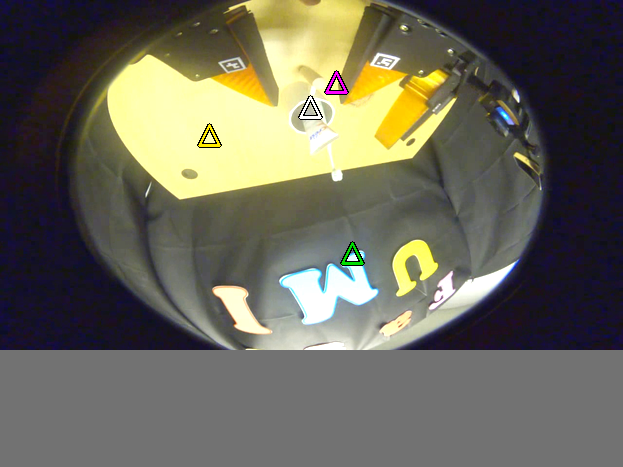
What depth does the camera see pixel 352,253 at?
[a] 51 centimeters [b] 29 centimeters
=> a
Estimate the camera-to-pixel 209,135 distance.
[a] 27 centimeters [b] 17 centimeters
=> a
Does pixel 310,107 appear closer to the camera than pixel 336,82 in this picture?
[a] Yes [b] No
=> a
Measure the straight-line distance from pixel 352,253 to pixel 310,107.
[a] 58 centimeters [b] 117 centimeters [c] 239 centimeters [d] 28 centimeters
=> a
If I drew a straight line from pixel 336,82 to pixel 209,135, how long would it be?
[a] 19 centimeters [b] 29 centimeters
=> b
